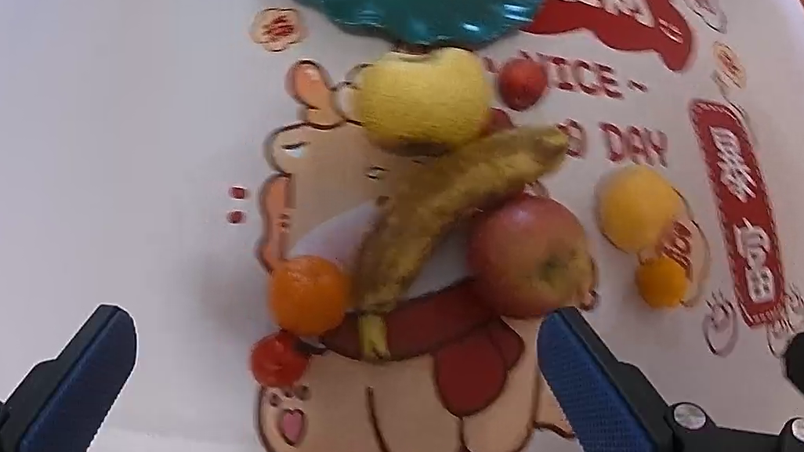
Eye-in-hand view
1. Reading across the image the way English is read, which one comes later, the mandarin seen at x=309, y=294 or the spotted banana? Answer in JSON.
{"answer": "the spotted banana"}
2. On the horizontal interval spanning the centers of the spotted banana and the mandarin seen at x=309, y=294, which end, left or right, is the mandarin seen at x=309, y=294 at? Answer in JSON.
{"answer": "left"}
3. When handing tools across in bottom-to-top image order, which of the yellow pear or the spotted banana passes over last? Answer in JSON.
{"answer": "the yellow pear"}
